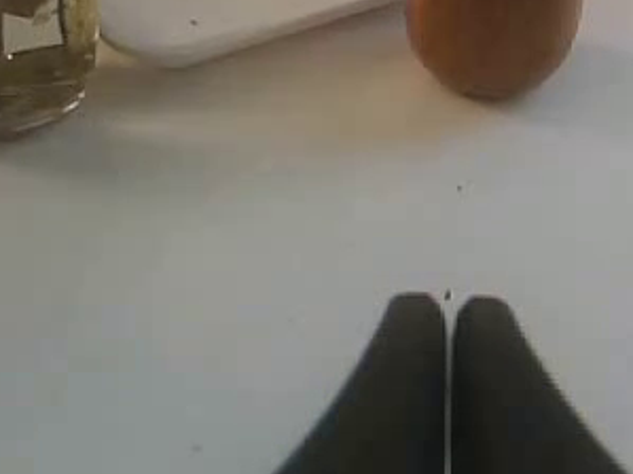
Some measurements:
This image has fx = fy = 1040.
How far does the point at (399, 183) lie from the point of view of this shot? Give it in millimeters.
393mm from the camera.
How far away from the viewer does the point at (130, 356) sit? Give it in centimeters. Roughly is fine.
About 33cm from the camera.
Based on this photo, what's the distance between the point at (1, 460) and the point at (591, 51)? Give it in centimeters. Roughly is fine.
Roughly 31cm in a straight line.
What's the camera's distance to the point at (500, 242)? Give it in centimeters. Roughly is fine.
About 37cm.
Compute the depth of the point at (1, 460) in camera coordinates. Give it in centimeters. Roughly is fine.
It's 30cm away.
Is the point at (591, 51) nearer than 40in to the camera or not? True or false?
True.
